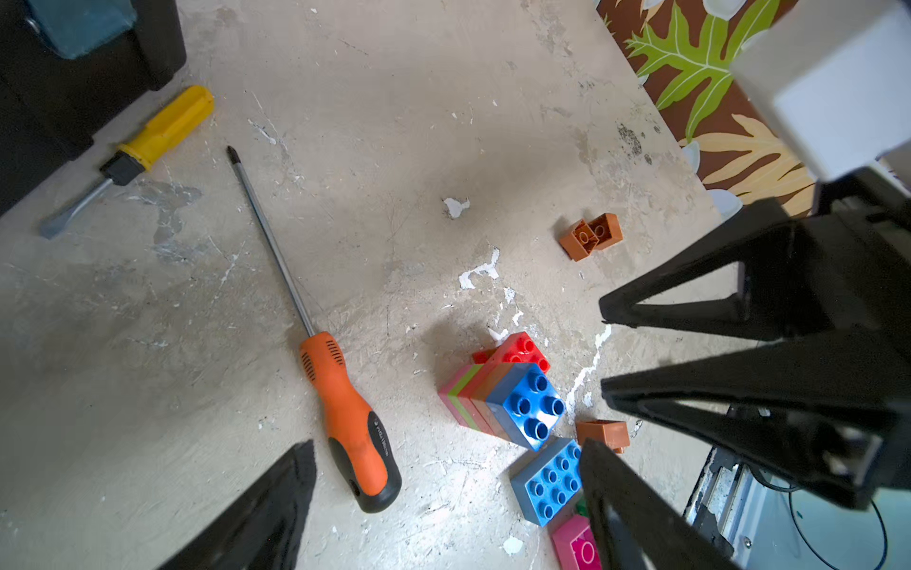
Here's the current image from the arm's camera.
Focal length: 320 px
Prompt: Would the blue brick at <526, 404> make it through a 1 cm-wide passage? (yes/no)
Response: no

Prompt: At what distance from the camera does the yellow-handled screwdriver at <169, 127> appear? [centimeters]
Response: 21 cm

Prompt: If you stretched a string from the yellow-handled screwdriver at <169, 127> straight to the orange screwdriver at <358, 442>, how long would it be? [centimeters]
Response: 23 cm

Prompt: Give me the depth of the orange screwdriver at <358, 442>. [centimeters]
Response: 19 cm

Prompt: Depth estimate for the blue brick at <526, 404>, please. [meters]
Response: 0.17 m

